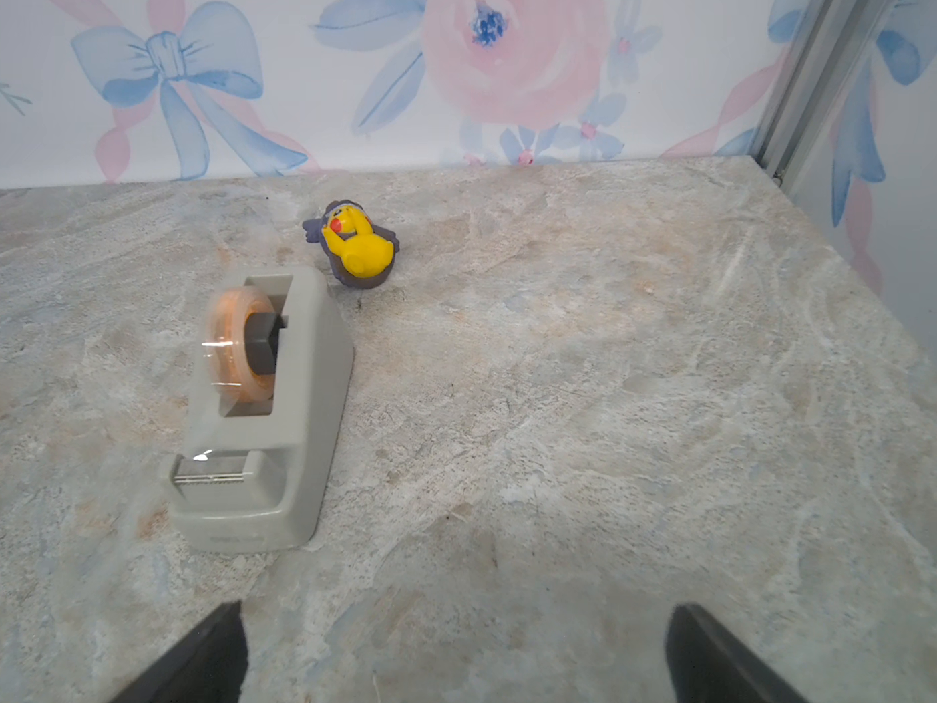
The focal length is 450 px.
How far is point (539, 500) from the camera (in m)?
0.196
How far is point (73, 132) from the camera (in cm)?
39.3
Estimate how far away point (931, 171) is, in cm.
28.7
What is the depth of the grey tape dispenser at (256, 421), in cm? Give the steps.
Actual size ≈ 12.2 cm
Edge pixels: (226, 552), (294, 265)
Apparent size = √((294 − 226)² + (552 − 265)²) = 295 px
Depth = focal length × actual size ÷ apparent size = 450 × 12.2 ÷ 295 = 18.6 cm
